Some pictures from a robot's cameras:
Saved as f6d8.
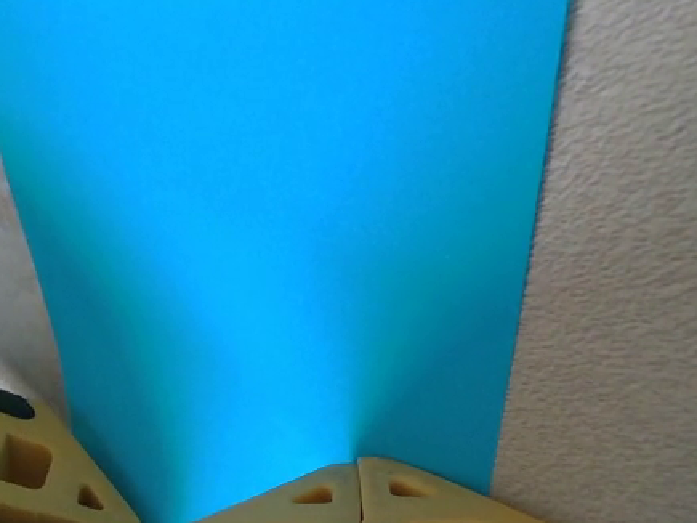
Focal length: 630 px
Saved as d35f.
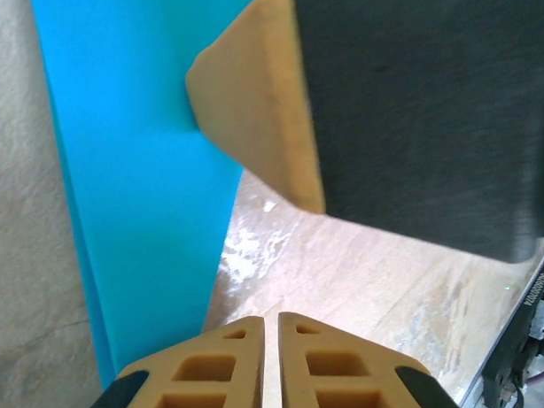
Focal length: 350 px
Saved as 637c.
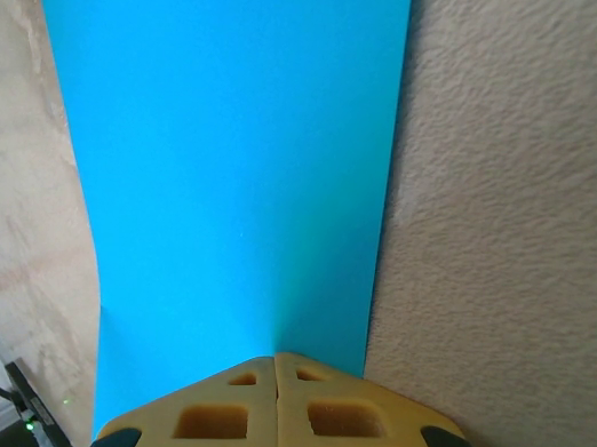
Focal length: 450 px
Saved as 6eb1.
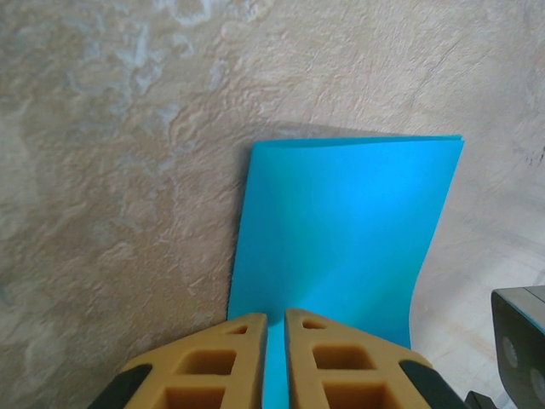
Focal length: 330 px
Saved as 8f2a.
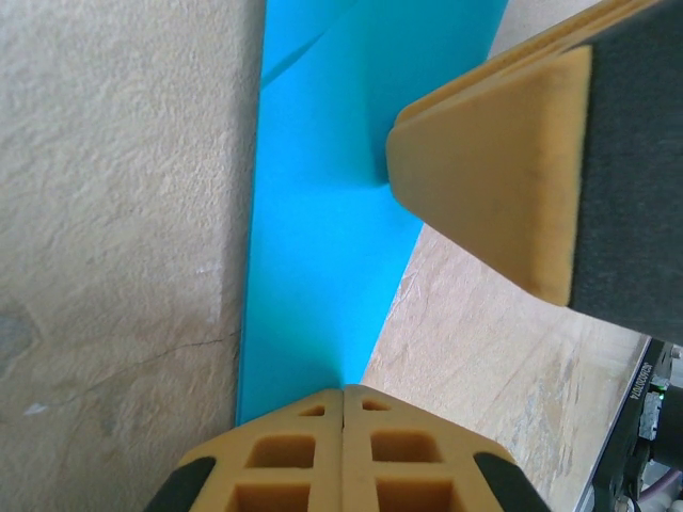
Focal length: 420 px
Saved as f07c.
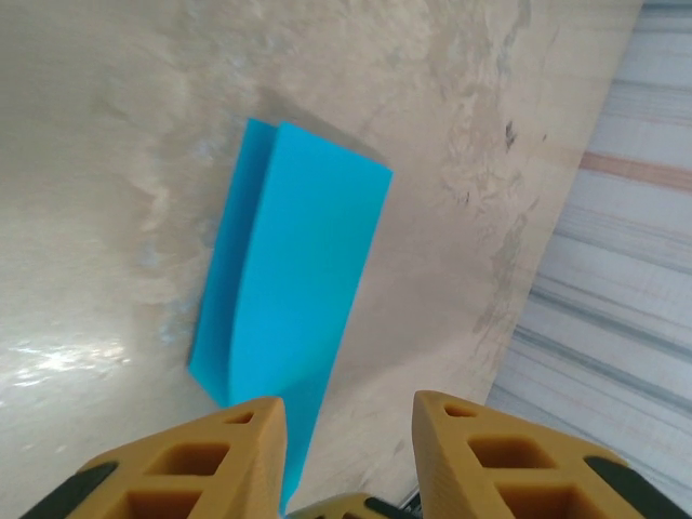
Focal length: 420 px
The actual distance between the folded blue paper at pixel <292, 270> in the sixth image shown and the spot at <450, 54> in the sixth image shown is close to 6 inches.
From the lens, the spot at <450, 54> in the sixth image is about 9 inches away.
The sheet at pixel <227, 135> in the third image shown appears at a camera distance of 3 inches.
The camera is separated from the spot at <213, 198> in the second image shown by 4 inches.
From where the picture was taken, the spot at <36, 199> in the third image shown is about 7 inches away.
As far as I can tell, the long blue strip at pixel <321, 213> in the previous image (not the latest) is 3 inches from the camera.
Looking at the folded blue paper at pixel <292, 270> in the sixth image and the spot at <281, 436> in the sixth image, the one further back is the folded blue paper at pixel <292, 270> in the sixth image.
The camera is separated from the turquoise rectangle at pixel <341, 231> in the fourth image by 4 inches.
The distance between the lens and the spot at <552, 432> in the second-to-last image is 8 inches.
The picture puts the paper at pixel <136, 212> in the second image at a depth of 3 inches.
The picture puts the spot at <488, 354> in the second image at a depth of 11 inches.
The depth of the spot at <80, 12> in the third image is 4 inches.
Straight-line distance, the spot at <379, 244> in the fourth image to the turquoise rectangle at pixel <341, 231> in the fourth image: 1 inch.
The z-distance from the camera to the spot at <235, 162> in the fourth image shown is 3 inches.
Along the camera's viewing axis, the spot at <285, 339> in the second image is 3 inches out.
